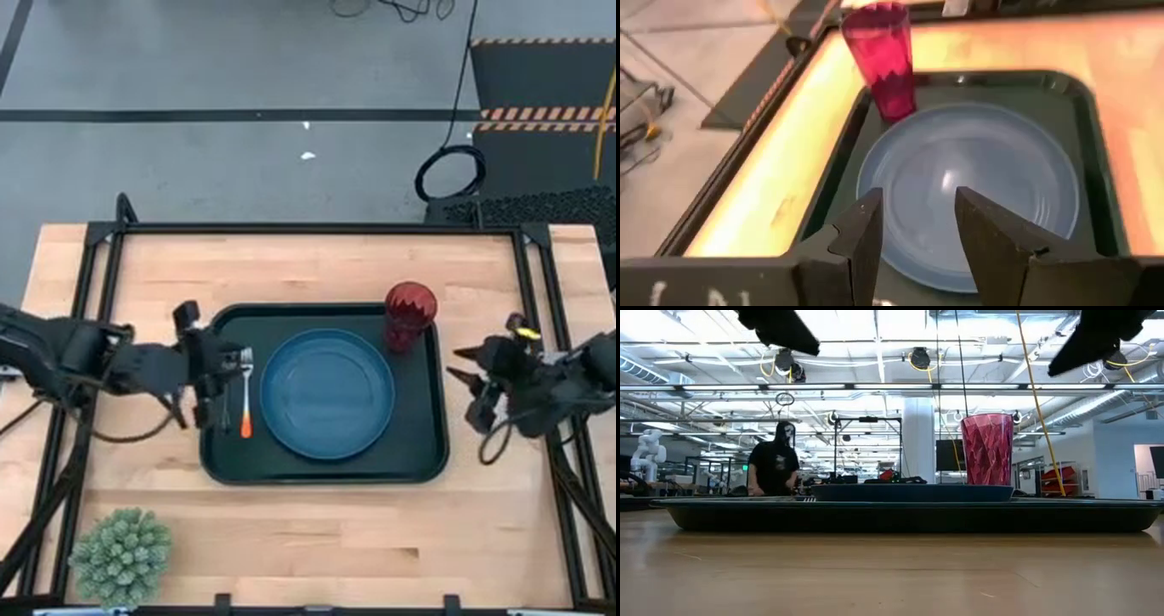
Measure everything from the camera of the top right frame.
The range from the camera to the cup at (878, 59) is 36.3 centimetres.
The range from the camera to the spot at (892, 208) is 36.3 centimetres.
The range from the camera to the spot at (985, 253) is 7.9 centimetres.
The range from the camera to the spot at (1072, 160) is 36.2 centimetres.
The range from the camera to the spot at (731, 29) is 286.5 centimetres.
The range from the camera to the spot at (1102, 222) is 29.8 centimetres.
